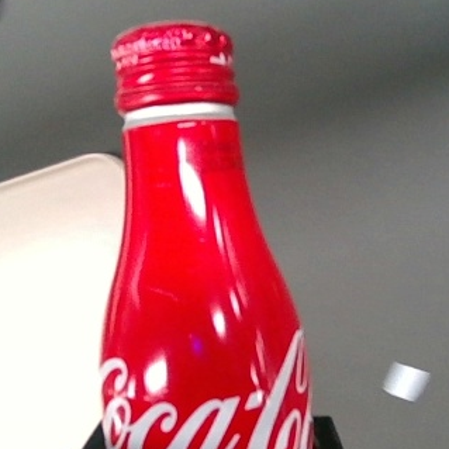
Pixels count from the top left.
[request] Please compute the straight-line distance between the bottle at (206, 399) and the red cap at (169, 64). (Unit: m) No need to be exact. Number only.
[reply] 0.07
[request] 0.04 m: is the red cap at (169, 64) wider than that?
[reply] no
